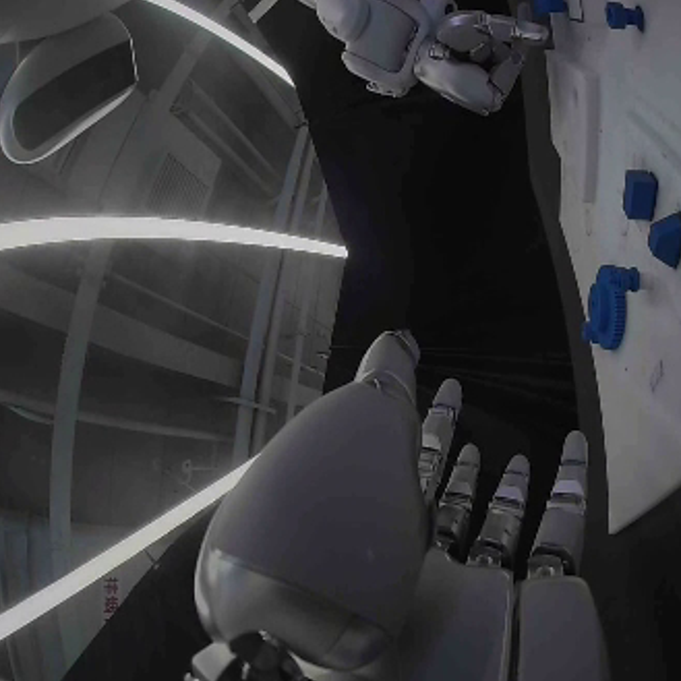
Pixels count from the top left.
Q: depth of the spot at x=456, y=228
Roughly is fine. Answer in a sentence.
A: The z-distance from the camera to the spot at x=456, y=228 is 43 in.
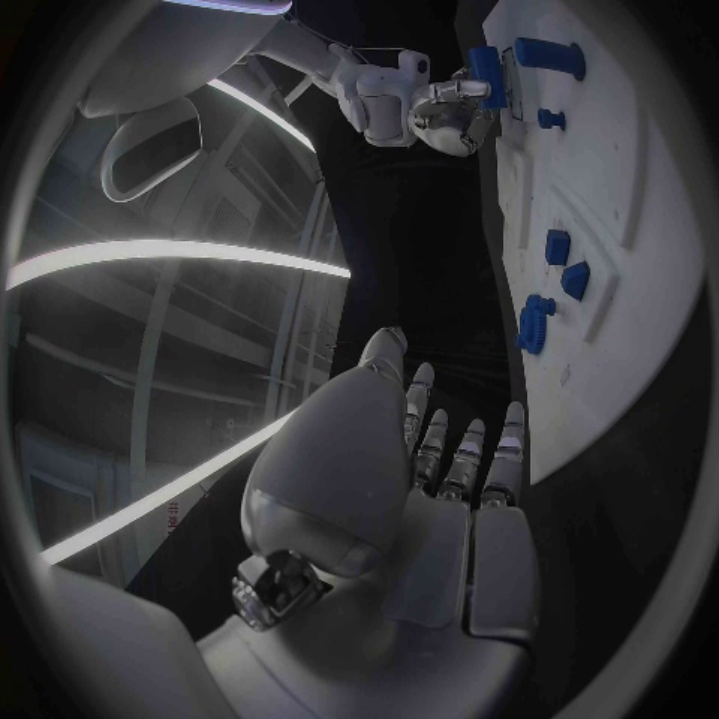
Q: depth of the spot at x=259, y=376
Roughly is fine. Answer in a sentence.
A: The z-distance from the camera to the spot at x=259, y=376 is 81 in.
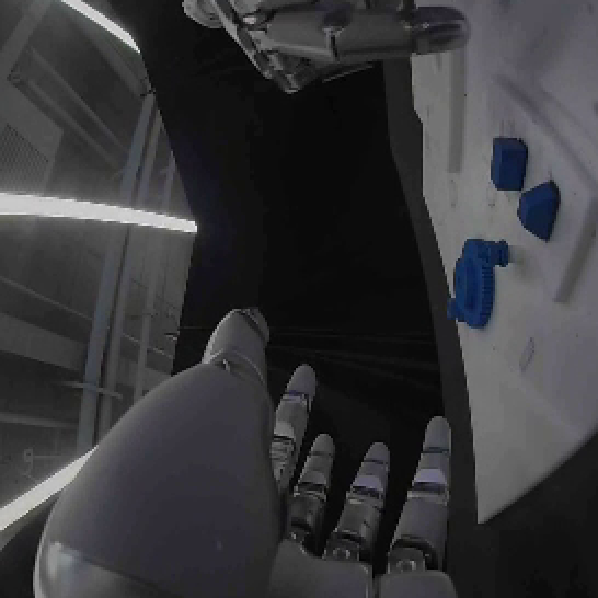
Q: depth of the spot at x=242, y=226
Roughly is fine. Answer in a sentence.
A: The z-distance from the camera to the spot at x=242, y=226 is 54 in.
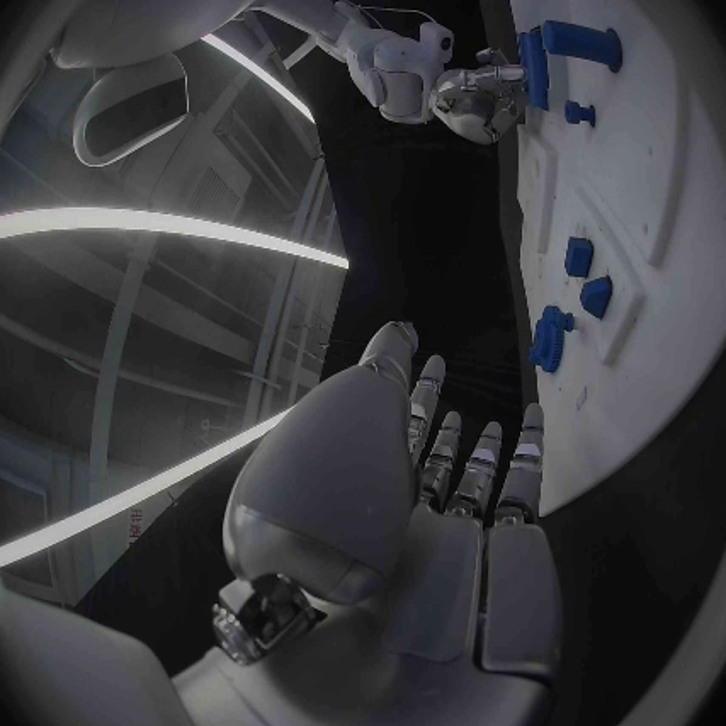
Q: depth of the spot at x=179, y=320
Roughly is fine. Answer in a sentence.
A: The z-distance from the camera to the spot at x=179, y=320 is 59 in.
